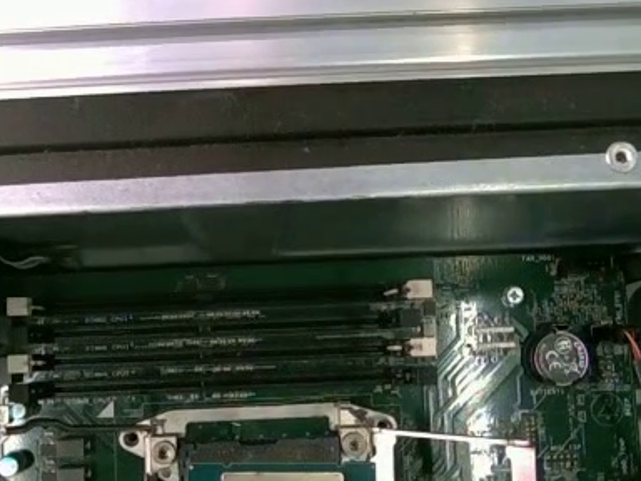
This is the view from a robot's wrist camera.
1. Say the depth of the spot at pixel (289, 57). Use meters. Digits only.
0.288
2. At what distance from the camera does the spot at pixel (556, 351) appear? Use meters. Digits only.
0.252
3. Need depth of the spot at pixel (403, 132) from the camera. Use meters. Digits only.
0.107
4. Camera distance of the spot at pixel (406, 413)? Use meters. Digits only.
0.248
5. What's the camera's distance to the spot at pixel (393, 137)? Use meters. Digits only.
0.106
